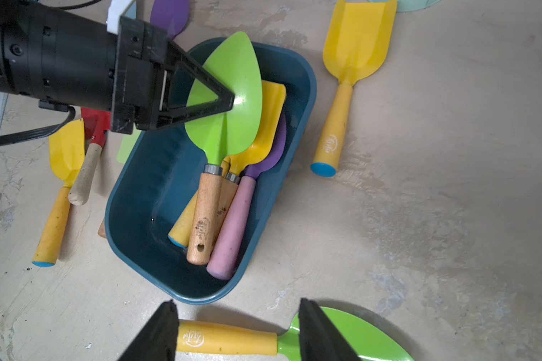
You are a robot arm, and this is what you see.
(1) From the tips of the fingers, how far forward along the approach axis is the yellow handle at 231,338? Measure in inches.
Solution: 3.2 in or so.
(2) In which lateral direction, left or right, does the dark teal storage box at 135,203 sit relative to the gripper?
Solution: Easy: left.
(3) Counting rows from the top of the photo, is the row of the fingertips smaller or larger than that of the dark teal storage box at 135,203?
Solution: The row number is larger for the fingertips.
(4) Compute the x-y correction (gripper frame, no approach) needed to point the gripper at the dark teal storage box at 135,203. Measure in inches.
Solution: The gripper should go 4.7 in left and 2.5 in down.
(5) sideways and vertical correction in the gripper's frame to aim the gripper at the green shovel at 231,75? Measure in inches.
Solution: The sideways and vertical offset from the gripper's axis to the green shovel at 231,75 is 0.2 in left and 2.7 in up.
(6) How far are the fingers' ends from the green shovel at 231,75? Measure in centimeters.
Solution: 19.0 cm away.
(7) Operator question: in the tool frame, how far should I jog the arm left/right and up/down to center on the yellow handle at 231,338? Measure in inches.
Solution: Aligning the claw with the yellow handle at 231,338 in the gripper's own frame takes 0.2 in left and 5.6 in down.
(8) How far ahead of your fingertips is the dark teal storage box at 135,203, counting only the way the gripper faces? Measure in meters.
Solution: 0.178 m in the pointing direction.
